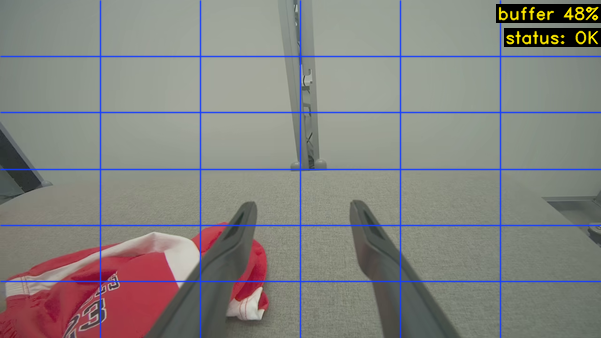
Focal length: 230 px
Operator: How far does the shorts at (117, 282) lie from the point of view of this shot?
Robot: About 18.1 cm.
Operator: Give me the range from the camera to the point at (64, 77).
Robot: About 63.6 cm.
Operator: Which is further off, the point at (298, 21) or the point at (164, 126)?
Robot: The point at (164, 126).
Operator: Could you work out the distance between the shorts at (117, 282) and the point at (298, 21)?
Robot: About 61.9 cm.
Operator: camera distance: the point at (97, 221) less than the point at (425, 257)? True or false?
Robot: False.
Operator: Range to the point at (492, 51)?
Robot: About 53.4 cm.
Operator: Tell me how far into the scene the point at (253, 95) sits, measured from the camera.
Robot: About 64.2 cm.
